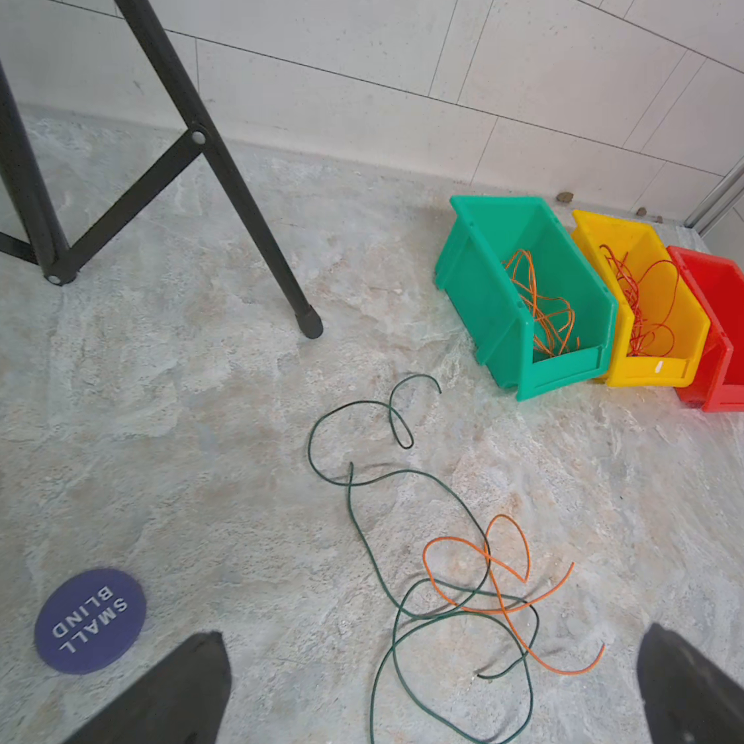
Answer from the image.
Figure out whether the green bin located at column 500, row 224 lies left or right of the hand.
For alignment with the green bin located at column 500, row 224, the direction of travel is right.
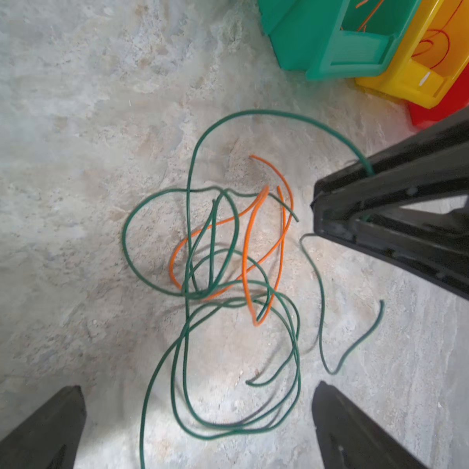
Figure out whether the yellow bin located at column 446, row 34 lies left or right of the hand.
For alignment with the yellow bin located at column 446, row 34, the direction of travel is right.
